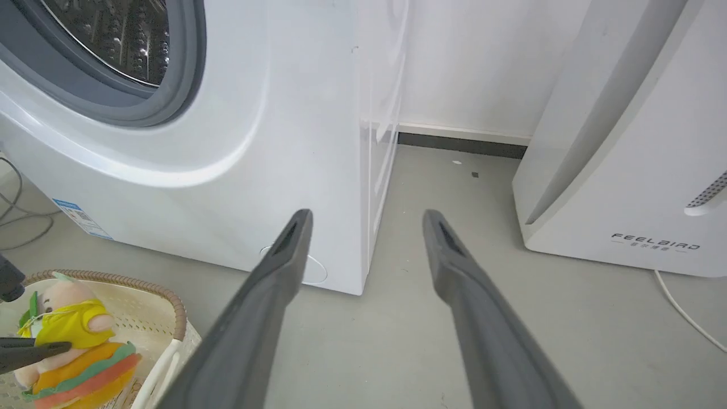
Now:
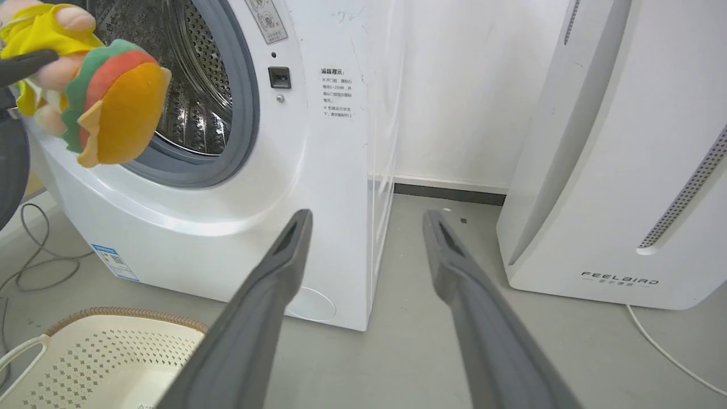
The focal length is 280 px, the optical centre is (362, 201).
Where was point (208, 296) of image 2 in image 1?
[187, 255]
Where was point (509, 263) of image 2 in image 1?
[527, 222]
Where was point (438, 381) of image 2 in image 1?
[440, 350]
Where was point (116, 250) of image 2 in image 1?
[78, 205]
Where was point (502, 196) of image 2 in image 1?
[522, 148]
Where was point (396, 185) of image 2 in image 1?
[400, 134]
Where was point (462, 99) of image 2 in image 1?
[484, 25]
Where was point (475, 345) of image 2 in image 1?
on the gripper
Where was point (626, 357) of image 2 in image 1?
[651, 327]
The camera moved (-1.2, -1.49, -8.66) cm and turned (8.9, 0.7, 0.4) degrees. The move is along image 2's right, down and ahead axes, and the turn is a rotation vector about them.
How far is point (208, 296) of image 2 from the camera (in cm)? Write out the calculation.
Match in image 1: (187, 255)
Lens distortion: small
Without the rotation = (187, 255) rotated by (-8.9, -0.7, -0.4) degrees = (175, 304)
Shift in x = 175 - 208 = -33 px
Pixels from centre = 175 - 362 = -187 px
Depth = (focal length * move right - pixels from centre * move ahead) / shift = (280 * (-1.2) - (-187) * (-8.66)) / (-33) = (-336 - 1619.42) / (-33) = -1955.42 / (-33) = 59.3 cm
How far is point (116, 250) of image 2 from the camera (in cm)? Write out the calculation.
Match in image 1: (78, 205)
Lens distortion: too large to triangulate
Depth ≈ 56.3 cm
